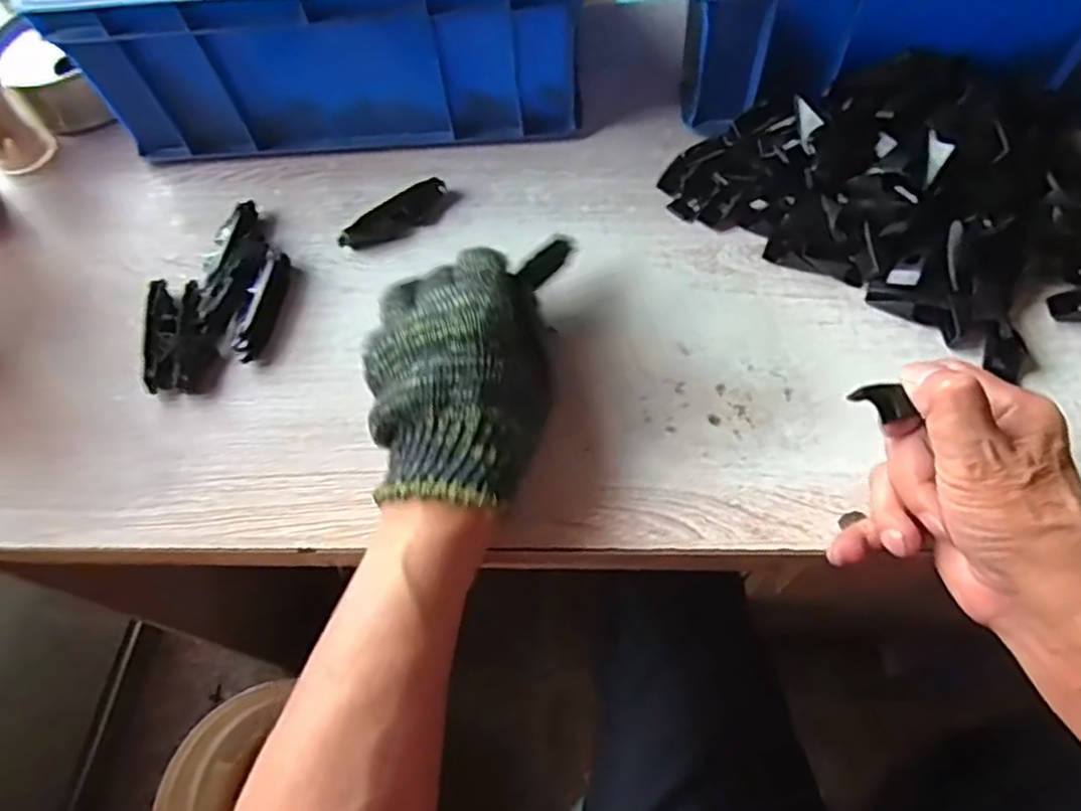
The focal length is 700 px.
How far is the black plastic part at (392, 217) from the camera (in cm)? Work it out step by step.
Edges: (339, 245), (445, 183)
Physical span ≈ 8.4 cm
Span in the image = √((445 − 339)² + (245 − 183)²) = 123 px
Distance = focal length × physical span / span in the image = 700 × 8.4 / 123 = 47.8 cm
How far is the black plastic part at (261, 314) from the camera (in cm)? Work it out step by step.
Edges: (283, 252), (239, 361)
Physical span ≈ 7.6 cm
Span in the image = √((283 − 239)² + (361 − 252)²) = 118 px
Distance = focal length × physical span / span in the image = 700 × 7.6 / 118 = 45.1 cm
